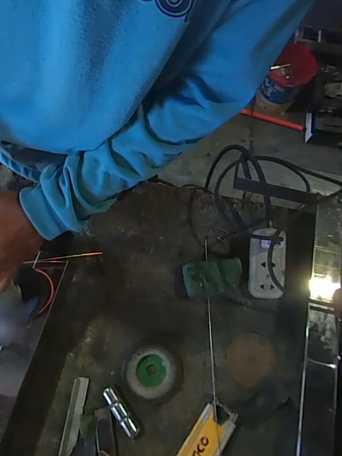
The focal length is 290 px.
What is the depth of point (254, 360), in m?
0.485
